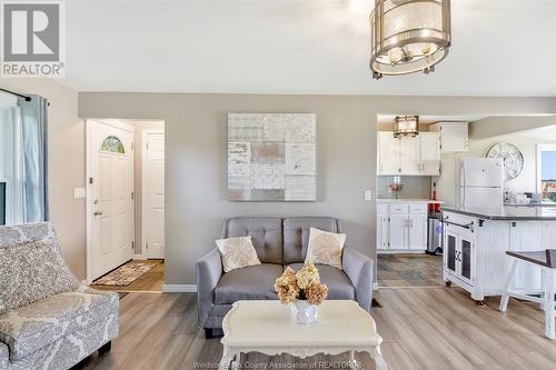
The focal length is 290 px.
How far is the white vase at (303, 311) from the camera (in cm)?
178.2
